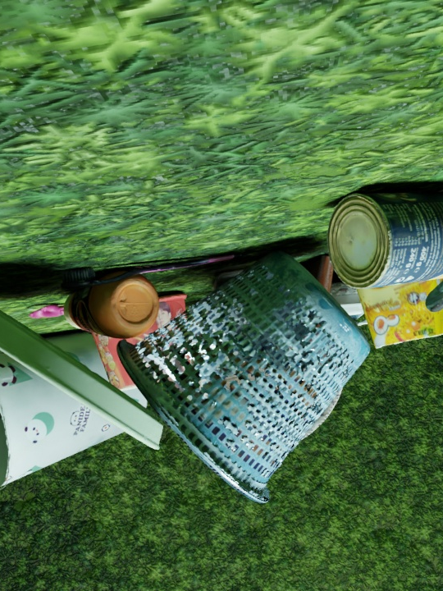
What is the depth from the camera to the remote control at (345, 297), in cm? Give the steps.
Opposite edges: (334, 282), (363, 314)
True size parallel to the image plane ≈ 5.8 cm
Size in the image = √((363 - 334)² + (314 - 282)²) = 43 px
Focal length ≈ 750 px
Depth = focal length × true size / size in the image = 750 × 5.8 / 43 = 101.2 cm
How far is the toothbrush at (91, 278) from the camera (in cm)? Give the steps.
Opposite edges: (61, 282), (231, 253)
True size parallel to the image plane ≈ 16.4 cm
Size in the image = √((231 - 61)² + (282 - 253)²) = 172 px
Depth = focal length × true size / size in the image = 750 × 16.4 / 172 = 71.5 cm
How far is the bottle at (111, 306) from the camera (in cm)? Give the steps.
Opposite edges: (67, 319), (158, 298)
True size parallel to the image plane ≈ 9.6 cm
Size in the image = √((158 - 67)² + (319 - 298)²) = 93 px
Depth = focal length × true size / size in the image = 750 × 9.6 / 93 = 77.4 cm
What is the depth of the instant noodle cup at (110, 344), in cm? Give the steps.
Opposite edges: (96, 346), (186, 297)
True size parallel to the image plane ≈ 13.8 cm
Size in the image = √((186 - 96)² + (346 - 297)²) = 102 px
Depth = focal length × true size / size in the image = 750 × 13.8 / 102 = 101.5 cm
